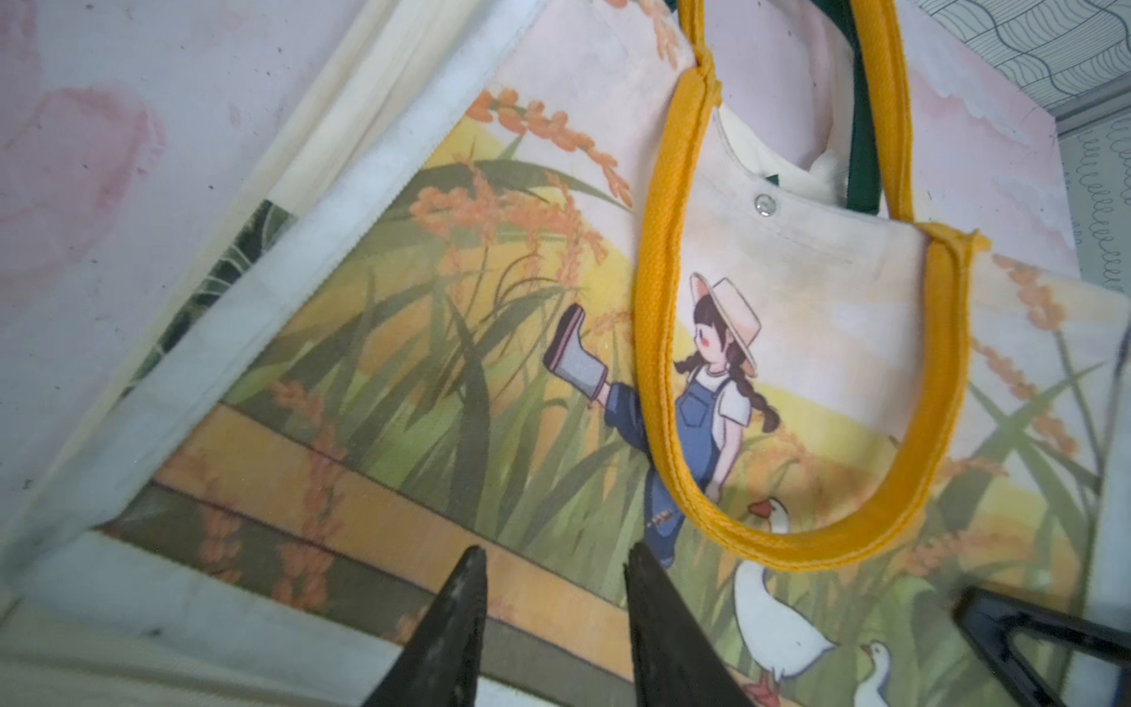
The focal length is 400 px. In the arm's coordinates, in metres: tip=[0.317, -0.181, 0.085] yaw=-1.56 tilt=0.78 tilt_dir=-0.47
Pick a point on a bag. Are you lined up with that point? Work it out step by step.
Bag: pixel (457, 401)
Spot straight below the gripper: (510, 532)
Error right in the image ≈ -0.019 m
Error up in the image ≈ 0.038 m
Image right, in the arm's axes = (cos(yaw), sin(yaw)) = (cos(-1.56), sin(-1.56)) = (0.011, -1.000)
Image up, in the arm's axes = (-sin(yaw), cos(yaw)) = (1.000, 0.011)
Move = error right × image right + error up × image up = -0.019 × (0.011, -1.000) + 0.038 × (1.000, 0.011) = (0.038, 0.019) m
New position = tip + move = (0.317, -0.181) + (0.038, 0.019) = (0.355, -0.162) m
Distance to move = √(0.038² + 0.019²) = 0.042 m
Lined up (within 0.02 m)? 0.042 ≥ 0.02, so no
